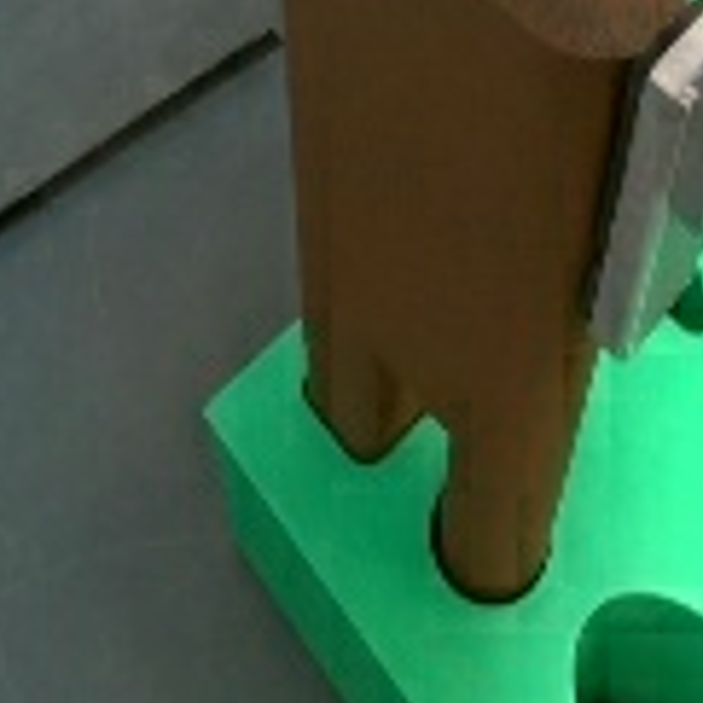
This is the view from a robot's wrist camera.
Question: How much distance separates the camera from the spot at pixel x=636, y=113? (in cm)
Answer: about 10.5 cm

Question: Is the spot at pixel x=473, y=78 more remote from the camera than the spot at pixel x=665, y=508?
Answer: no

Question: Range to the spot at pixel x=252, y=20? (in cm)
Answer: about 34.4 cm

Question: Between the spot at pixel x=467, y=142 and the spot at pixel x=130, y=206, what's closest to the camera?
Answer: the spot at pixel x=467, y=142

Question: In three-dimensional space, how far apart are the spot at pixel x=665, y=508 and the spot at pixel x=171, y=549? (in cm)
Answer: about 13.3 cm

